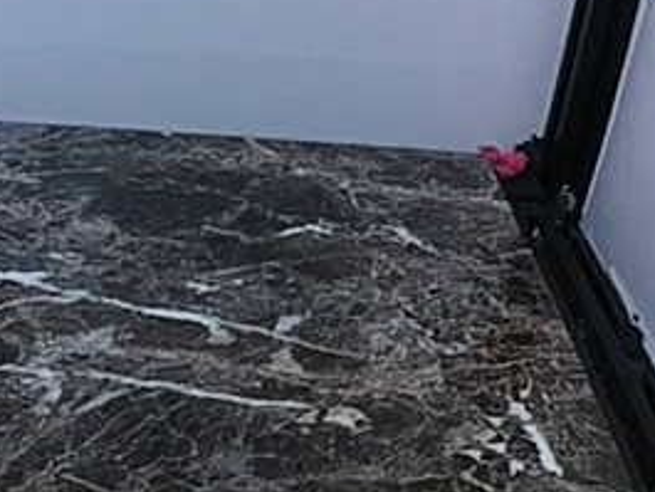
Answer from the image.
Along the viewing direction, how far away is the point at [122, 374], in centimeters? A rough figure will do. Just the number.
31
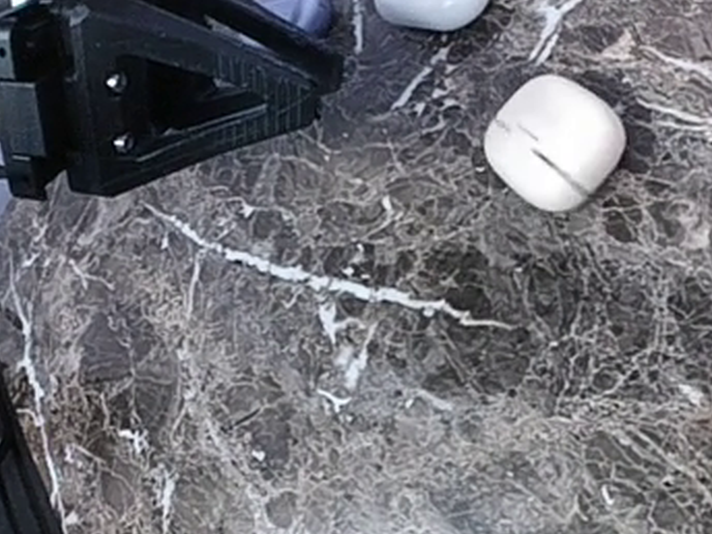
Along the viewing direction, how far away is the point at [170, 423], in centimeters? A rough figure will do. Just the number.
34
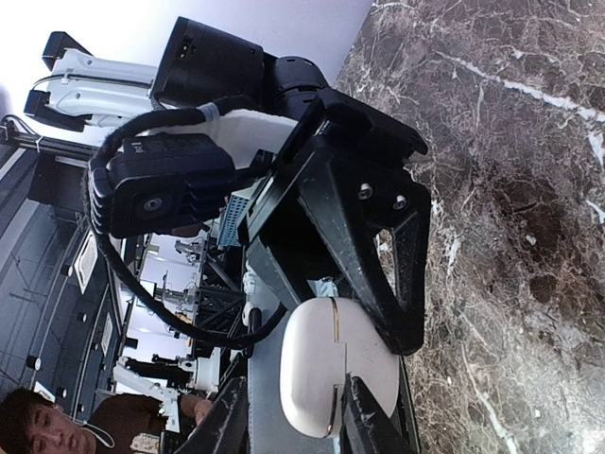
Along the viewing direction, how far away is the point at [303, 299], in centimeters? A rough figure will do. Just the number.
14
